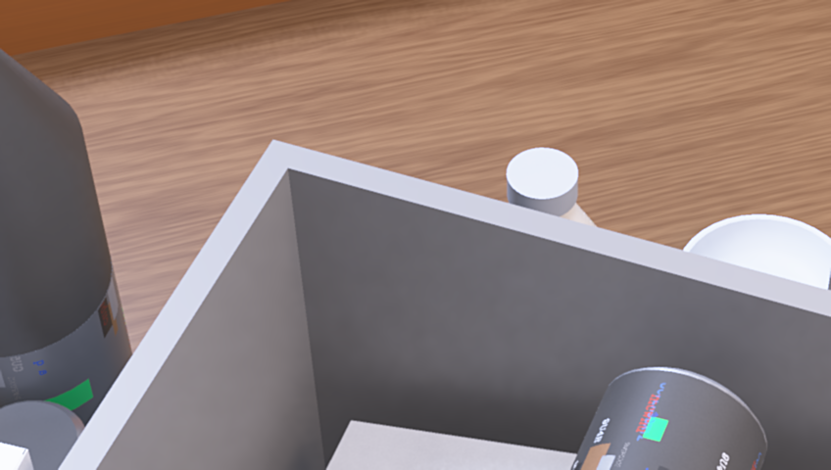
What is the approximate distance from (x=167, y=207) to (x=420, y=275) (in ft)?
1.03

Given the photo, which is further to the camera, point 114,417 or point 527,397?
point 527,397

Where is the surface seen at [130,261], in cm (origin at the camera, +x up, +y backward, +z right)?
(-1.4, -111.8, -15.1)

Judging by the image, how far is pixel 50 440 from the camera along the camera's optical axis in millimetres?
869

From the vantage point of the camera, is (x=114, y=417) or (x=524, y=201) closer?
(x=114, y=417)

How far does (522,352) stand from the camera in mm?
874

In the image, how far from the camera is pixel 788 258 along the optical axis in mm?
1091

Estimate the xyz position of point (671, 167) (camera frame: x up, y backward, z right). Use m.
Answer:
(0.037, -1.148, 0.140)

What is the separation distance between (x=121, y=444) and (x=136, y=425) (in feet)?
0.04

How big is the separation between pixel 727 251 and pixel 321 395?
25.5 cm

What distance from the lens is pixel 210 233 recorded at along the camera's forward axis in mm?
1129

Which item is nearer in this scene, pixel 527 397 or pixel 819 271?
pixel 527 397

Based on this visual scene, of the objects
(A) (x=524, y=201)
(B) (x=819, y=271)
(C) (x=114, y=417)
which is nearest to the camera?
(C) (x=114, y=417)

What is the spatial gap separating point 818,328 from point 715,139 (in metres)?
0.38

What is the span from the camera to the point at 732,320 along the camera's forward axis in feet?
2.65

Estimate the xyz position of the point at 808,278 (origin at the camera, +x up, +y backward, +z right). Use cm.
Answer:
(-2.2, -108.3, 20.3)

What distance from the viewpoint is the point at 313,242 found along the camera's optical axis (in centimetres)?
87.8

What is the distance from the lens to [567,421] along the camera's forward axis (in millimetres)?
895

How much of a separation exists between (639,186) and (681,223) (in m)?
0.04

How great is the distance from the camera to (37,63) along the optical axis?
1.23 m

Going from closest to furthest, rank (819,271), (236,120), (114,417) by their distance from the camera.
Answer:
(114,417) → (819,271) → (236,120)

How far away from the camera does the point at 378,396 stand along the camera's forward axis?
93.8 centimetres
